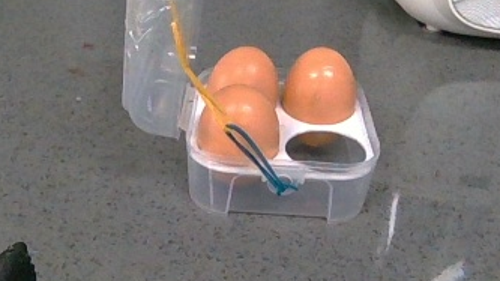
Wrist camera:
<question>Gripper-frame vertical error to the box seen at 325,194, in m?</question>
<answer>0.104 m down</answer>
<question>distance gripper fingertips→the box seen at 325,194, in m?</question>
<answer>0.202 m</answer>
